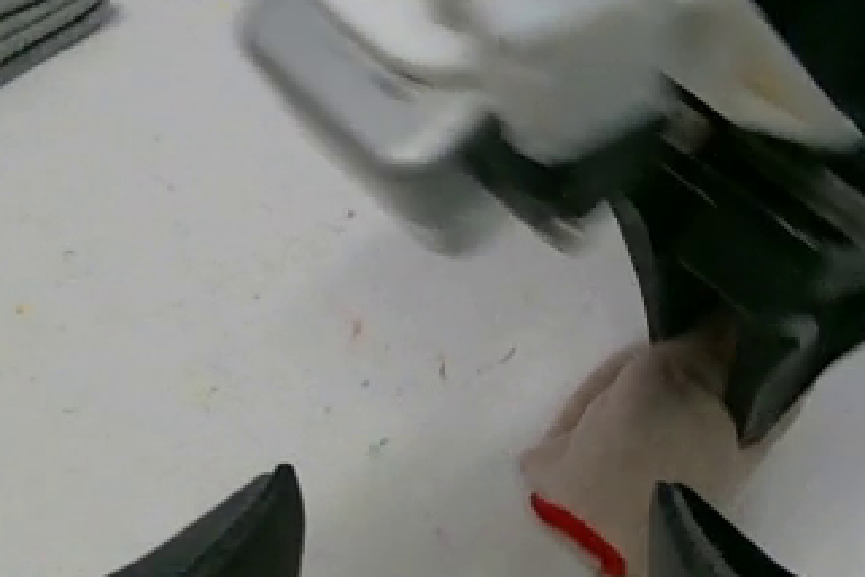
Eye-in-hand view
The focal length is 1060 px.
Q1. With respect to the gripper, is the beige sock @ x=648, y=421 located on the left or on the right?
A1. right

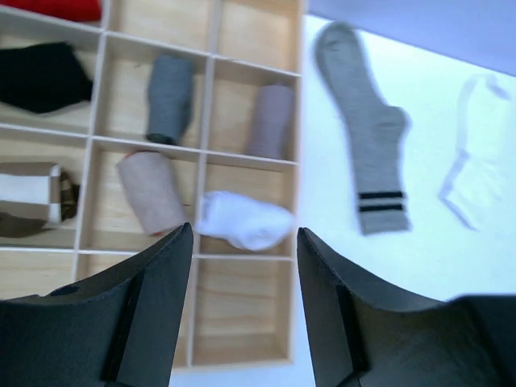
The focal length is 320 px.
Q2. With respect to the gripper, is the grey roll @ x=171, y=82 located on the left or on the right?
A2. left

